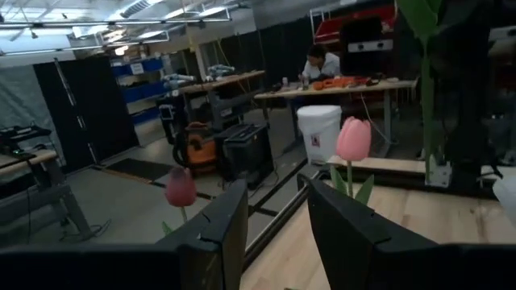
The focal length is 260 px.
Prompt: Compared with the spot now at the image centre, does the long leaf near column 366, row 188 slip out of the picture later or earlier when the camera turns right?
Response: later

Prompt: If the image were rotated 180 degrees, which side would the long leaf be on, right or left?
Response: left

